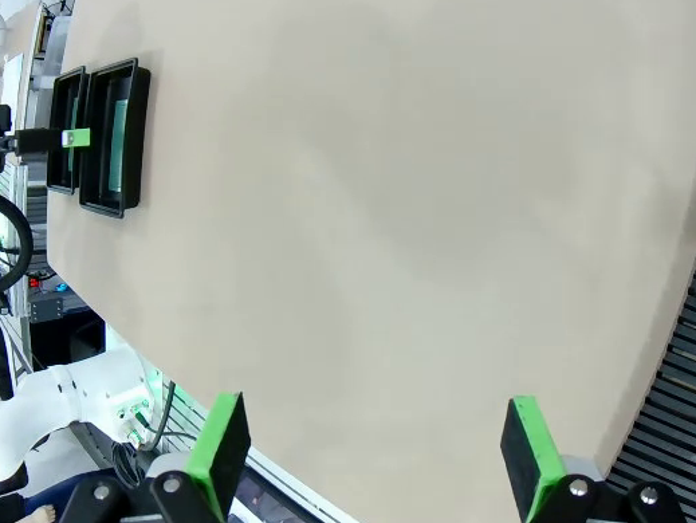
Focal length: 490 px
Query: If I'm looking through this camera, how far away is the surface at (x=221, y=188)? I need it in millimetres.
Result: Approx. 442 millimetres.
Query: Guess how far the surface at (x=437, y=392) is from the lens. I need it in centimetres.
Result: Approx. 32.2 centimetres.
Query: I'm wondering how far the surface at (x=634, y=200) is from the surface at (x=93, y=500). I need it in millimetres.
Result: Approx. 274 millimetres.
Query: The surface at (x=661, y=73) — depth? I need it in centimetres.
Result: Approx. 21.3 centimetres.
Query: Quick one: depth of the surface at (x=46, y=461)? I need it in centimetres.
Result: Approx. 263.8 centimetres.
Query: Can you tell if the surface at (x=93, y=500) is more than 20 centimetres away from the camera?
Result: No.
